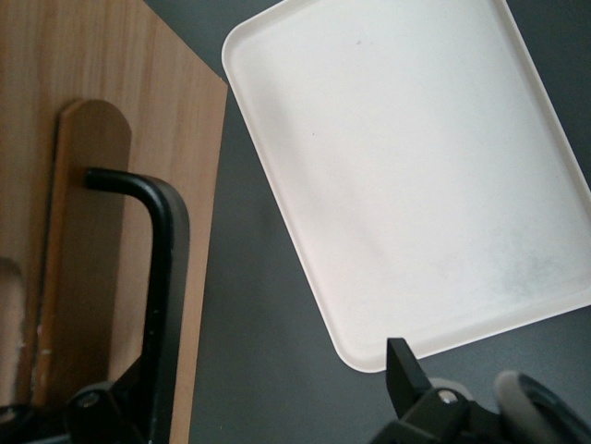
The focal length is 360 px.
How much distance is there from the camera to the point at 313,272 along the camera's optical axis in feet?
1.211

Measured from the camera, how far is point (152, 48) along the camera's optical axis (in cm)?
15.8

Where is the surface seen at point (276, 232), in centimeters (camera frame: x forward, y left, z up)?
(37.6, 2.5, -1.1)

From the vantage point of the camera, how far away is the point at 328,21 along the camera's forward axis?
1.173 ft

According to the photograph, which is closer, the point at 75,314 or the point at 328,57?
the point at 75,314

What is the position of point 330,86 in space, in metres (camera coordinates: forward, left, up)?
(0.359, -0.030, 0.137)

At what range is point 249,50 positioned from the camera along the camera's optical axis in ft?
1.221

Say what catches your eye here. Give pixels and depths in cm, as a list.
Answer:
- handle (166, 277): 10.8 cm

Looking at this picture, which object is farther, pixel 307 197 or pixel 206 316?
pixel 206 316

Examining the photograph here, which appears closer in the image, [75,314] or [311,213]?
[75,314]

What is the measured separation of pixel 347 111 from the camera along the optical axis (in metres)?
0.357

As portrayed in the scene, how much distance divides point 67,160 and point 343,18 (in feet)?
1.074

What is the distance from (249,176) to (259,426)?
0.275 metres

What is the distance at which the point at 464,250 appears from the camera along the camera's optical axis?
13.45 inches

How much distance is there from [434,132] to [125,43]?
0.286 meters

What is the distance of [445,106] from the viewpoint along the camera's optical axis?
1.117ft

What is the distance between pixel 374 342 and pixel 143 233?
27.7 cm

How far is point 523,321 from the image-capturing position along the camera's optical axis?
0.333 meters
